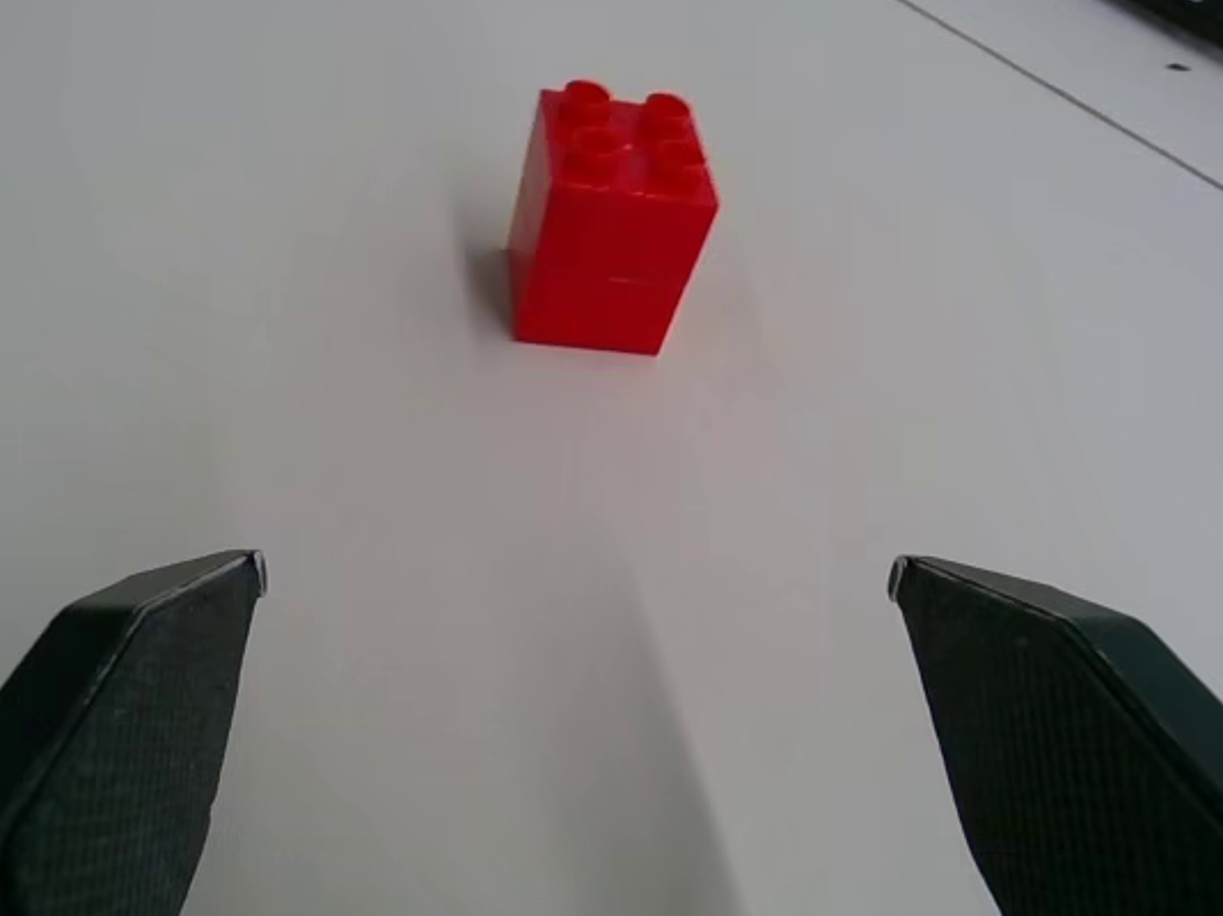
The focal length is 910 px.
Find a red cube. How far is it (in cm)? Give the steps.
Location: (610, 216)
Edge pixels: (591, 349), (634, 101)
Size in the image = sqrt((634 - 591)^2 + (349 - 101)^2) = 252 px
Physical size: about 4.8 cm
Distance = focal length * physical size / size in the image = 910 * 4.8 / 252 = 17.3 cm
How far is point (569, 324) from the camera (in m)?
0.18
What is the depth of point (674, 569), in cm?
15.1
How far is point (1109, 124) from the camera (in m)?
0.30
